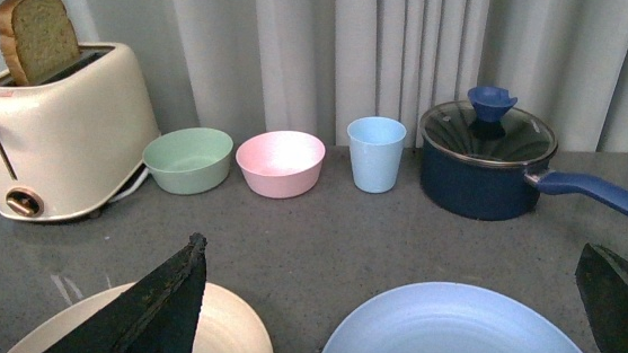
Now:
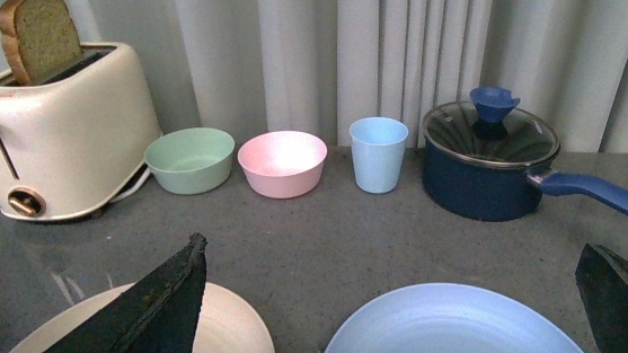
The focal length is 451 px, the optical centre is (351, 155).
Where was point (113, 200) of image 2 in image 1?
[111, 200]
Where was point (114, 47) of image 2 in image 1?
[112, 48]
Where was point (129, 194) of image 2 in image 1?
[127, 194]
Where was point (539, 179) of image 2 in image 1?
[536, 179]
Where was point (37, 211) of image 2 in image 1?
[35, 211]
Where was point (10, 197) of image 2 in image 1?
[8, 198]
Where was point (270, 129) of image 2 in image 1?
[268, 129]
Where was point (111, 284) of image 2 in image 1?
[109, 284]
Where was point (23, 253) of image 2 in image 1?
[21, 253]
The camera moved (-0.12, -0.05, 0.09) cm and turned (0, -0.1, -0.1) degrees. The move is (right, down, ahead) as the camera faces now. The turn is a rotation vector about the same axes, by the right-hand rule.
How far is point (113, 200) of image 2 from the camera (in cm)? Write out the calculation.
In image 1: (111, 200)
Lens distortion: small
With the camera's turn undone = (111, 200) rotated by (0, 0.1, 0.1) degrees = (112, 200)
Disparity in x = 112 − 113 = -1 px, too small to triangulate
Depth ≈ 56.5 cm
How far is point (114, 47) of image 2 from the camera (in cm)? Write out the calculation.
In image 1: (112, 48)
Lens distortion: small
With the camera's turn undone = (112, 48) rotated by (0, 0.1, 0.1) degrees = (113, 48)
Disparity in x = 113 − 114 = -1 px, too small to triangulate
Depth ≈ 60.1 cm
